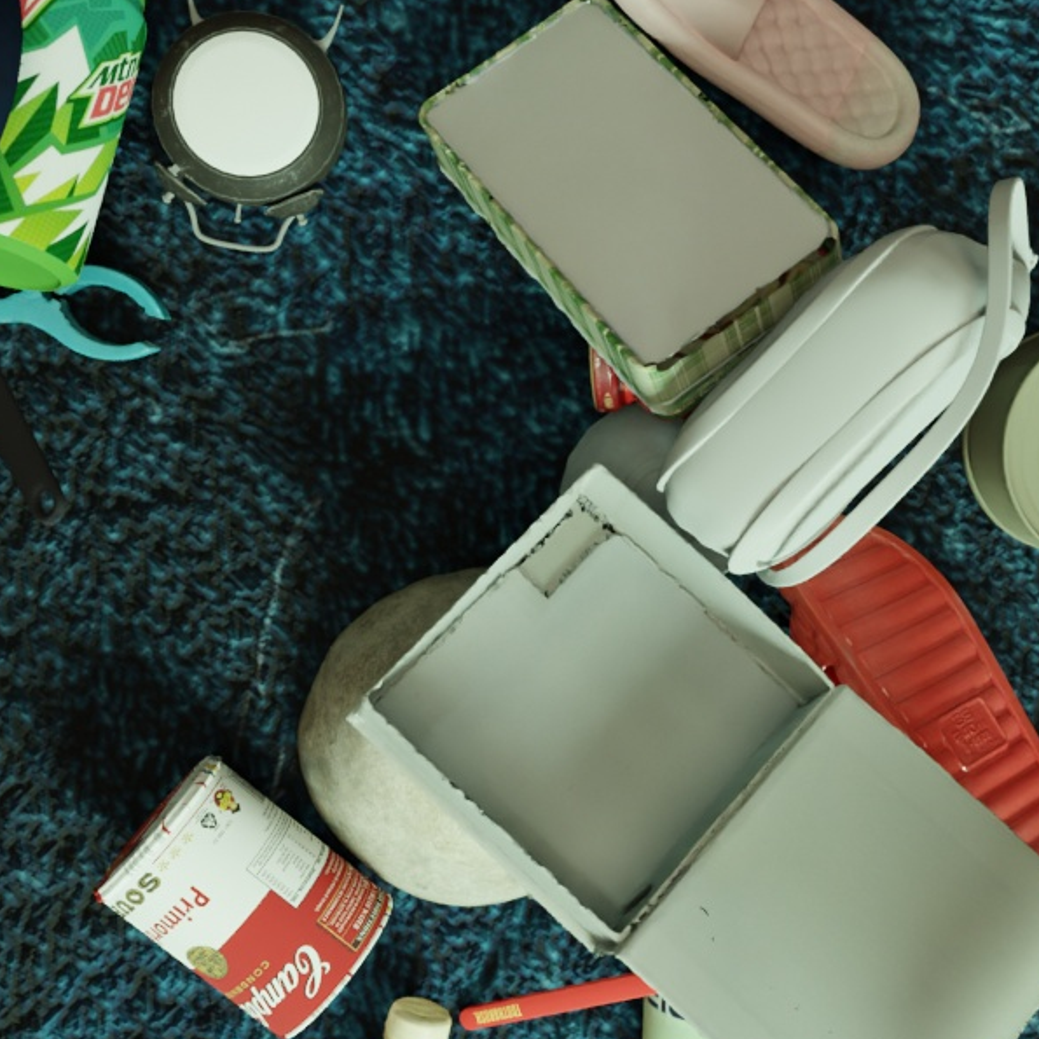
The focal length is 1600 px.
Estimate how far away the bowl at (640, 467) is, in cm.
82.5
